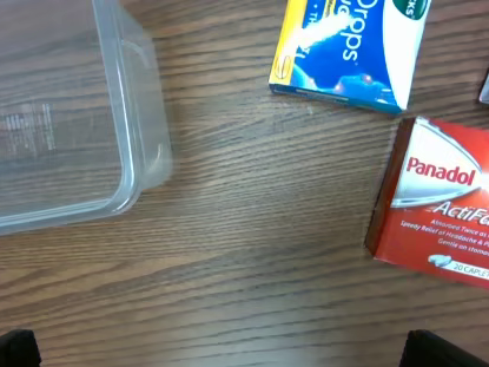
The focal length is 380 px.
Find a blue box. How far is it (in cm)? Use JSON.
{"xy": [350, 40], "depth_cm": 21.6}
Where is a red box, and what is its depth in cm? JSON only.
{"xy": [462, 171], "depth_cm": 21.4}
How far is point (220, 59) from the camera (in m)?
0.261
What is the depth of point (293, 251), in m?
0.267
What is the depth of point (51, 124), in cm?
29.2
